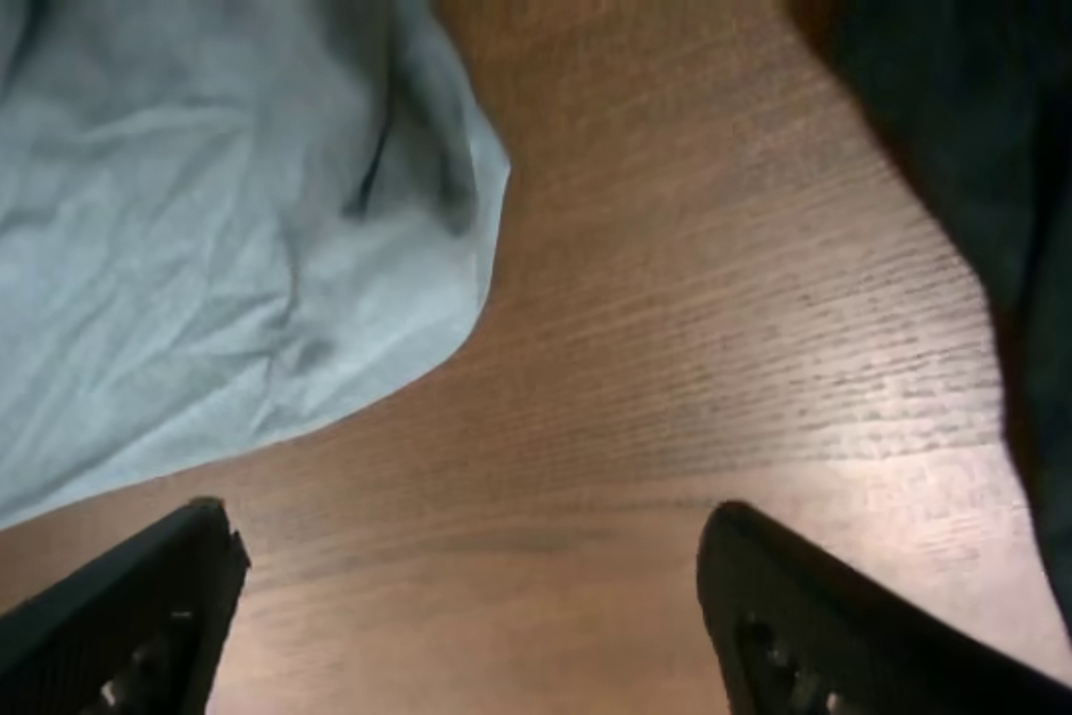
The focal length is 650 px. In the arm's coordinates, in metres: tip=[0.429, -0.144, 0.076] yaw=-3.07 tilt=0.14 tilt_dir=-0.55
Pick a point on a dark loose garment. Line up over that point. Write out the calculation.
Dark loose garment: at (987, 179)
Going straight down, the gripper lands at: (505, 377)
Error right in the image ≈ 0.100 m
Error up in the image ≈ 0.056 m
Image right, in the arm's axes = (cos(yaw), sin(yaw)) = (cos(-3.07), sin(-3.07)) = (-0.997, -0.072)
Image up, in the arm's axes = (-sin(yaw), cos(yaw)) = (0.072, -0.997)
Move = error right * image right + error up * image up = 0.100 * (-0.997, -0.072) + 0.056 * (0.072, -0.997) = (-0.096, -0.063) m
New position = tip + move = (0.429, -0.144) + (-0.096, -0.063) = (0.333, -0.207) m
Distance to move = sqrt((-0.096)^2 + (-0.063)^2) = 0.115 m
Lined up to begin with (within 0.02 m)? 0.115 >= 0.02, so no
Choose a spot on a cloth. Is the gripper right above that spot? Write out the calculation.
Cloth: at (135, 259)
Going straight down, the gripper lands at: (505, 377)
Error right in the image ≈ -0.100 m
Error up in the image ≈ 0.030 m
Image right, in the arm's axes = (cos(yaw), sin(yaw)) = (cos(-3.07), sin(-3.07)) = (-0.997, -0.072)
Image up, in the arm's axes = (-sin(yaw), cos(yaw)) = (0.072, -0.997)
Move = error right * image right + error up * image up = -0.100 * (-0.997, -0.072) + 0.030 * (0.072, -0.997) = (0.102, -0.023) m
New position = tip + move = (0.429, -0.144) + (0.102, -0.023) = (0.531, -0.167) m
Distance to move = sqrt(0.102^2 + (-0.023)^2) = 0.105 m
Lined up (within 0.02 m)? 0.105 >= 0.02, so no
